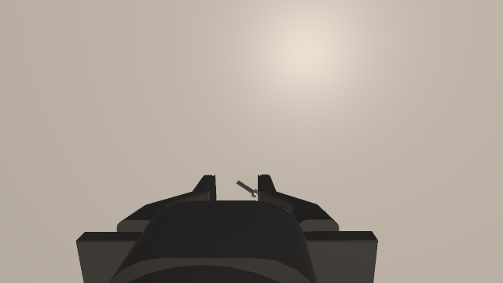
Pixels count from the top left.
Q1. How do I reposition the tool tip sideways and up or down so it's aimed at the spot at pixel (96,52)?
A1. 93 mm to the left, 68 mm up

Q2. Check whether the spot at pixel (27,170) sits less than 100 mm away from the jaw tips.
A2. no

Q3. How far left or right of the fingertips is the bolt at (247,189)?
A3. 3 mm to the right

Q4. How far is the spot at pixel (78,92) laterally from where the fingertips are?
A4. 109 mm to the left

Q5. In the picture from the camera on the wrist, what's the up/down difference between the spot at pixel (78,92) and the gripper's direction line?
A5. 43 mm up

